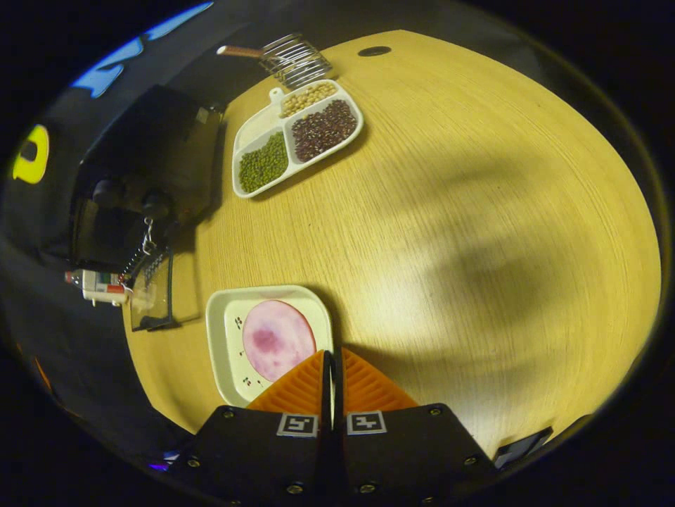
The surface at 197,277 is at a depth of 25.3 cm.
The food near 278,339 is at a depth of 16.5 cm.
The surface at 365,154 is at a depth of 16.5 cm.
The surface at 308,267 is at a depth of 17.2 cm.
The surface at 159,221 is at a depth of 22.1 cm.
